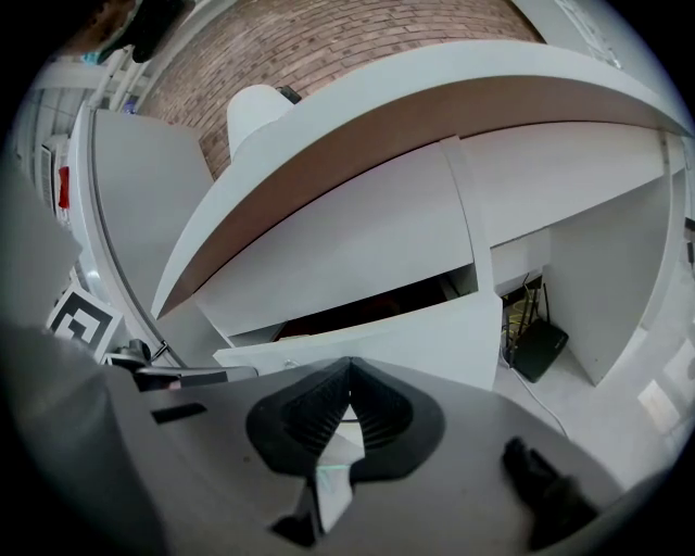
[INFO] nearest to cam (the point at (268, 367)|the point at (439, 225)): the point at (439, 225)
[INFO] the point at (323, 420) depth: 0.07 m
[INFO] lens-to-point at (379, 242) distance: 0.10 m
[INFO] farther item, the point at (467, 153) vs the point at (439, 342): the point at (439, 342)
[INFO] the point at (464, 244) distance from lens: 0.09 m
